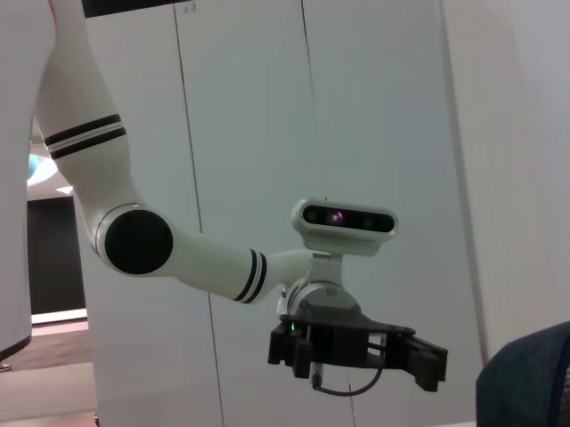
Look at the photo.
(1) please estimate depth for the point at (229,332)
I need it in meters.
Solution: 1.53 m.
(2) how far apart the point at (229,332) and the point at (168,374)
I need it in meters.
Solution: 0.21 m.
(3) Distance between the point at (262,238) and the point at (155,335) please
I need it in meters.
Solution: 0.42 m.
